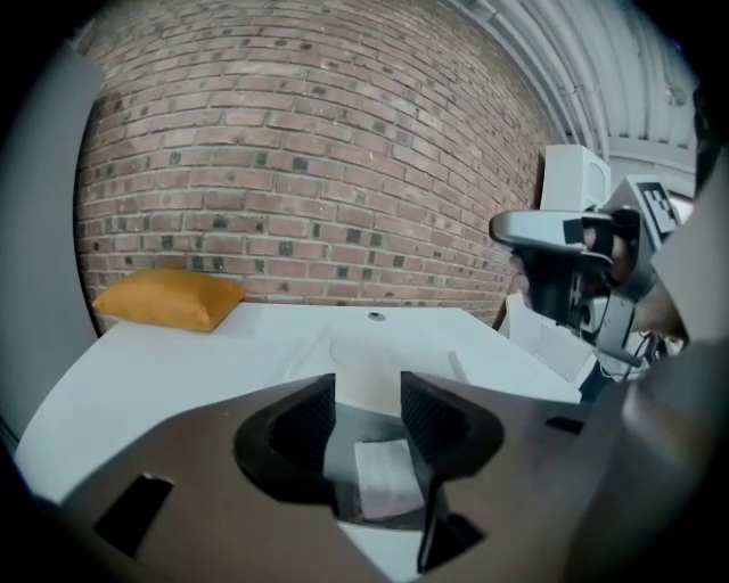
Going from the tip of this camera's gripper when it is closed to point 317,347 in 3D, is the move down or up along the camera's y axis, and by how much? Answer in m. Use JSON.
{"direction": "down", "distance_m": 0.034}

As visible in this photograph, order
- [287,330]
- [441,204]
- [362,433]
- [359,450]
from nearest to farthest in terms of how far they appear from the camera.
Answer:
[359,450] < [362,433] < [287,330] < [441,204]

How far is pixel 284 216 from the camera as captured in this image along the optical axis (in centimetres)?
41.6

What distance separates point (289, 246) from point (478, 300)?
0.979 m

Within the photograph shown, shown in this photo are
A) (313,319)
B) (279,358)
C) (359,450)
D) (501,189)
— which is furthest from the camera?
(501,189)

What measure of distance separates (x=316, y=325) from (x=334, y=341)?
7.06 inches

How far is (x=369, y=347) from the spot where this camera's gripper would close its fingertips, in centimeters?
17.0

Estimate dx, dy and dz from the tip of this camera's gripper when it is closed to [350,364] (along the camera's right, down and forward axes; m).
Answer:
(-0.031, 0.051, 0.119)

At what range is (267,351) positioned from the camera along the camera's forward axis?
1.003ft

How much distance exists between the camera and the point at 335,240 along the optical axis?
1.614 feet

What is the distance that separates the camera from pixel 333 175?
0.418 m

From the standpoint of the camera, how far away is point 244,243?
40.1 cm

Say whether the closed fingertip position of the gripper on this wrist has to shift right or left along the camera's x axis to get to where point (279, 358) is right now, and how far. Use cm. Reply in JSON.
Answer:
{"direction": "left", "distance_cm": 17.6}

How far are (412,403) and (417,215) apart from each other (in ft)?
1.941

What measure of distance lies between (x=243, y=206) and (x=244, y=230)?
0.208 feet

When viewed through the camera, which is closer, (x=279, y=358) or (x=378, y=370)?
(x=378, y=370)

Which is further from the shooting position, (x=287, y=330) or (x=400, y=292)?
(x=400, y=292)

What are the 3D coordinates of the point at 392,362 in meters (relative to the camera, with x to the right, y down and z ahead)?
(0.039, 0.111, 0.250)

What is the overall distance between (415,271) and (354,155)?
0.442m

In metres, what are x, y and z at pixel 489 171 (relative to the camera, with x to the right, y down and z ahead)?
(0.553, -0.541, 0.587)

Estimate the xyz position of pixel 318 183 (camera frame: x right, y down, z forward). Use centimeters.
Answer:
(-13.2, -29.0, 41.4)

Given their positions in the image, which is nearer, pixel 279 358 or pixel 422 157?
pixel 279 358

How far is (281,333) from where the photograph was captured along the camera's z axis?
0.371 m

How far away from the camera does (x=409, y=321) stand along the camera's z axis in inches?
21.70

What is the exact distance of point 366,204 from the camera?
48.1 centimetres

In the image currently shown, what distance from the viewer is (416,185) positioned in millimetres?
509

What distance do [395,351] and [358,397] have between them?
0.116 m
